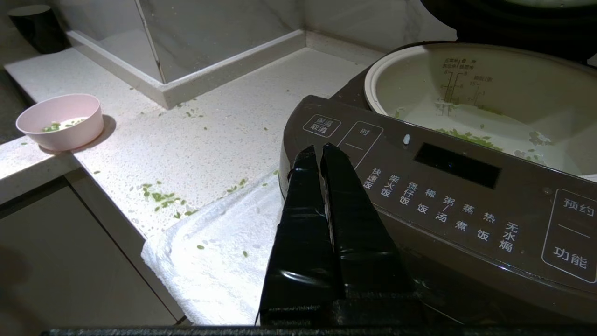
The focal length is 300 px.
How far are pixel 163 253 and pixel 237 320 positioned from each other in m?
0.123

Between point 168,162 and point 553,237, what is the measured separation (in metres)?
0.464

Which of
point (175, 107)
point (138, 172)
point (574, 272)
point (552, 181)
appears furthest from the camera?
point (175, 107)

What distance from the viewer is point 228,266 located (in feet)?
1.079

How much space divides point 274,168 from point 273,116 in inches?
6.01

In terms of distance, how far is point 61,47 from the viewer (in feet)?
2.579

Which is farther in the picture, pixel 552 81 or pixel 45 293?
pixel 45 293

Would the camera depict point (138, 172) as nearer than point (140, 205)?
No

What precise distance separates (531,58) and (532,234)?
289 mm

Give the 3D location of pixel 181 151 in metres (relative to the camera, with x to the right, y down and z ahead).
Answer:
(-0.190, -0.028, 0.486)

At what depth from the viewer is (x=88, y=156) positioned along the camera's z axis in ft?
1.579

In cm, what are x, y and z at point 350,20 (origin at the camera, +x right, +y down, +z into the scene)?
(12.2, -34.4, 69.1)

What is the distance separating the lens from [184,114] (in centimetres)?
56.3

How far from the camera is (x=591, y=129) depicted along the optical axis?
11.32 inches

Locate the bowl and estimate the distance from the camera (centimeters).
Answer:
[65, 132], 46.1 centimeters

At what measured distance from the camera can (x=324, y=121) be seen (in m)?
0.201

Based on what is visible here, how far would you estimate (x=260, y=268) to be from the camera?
326 mm

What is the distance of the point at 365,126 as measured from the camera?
0.192m
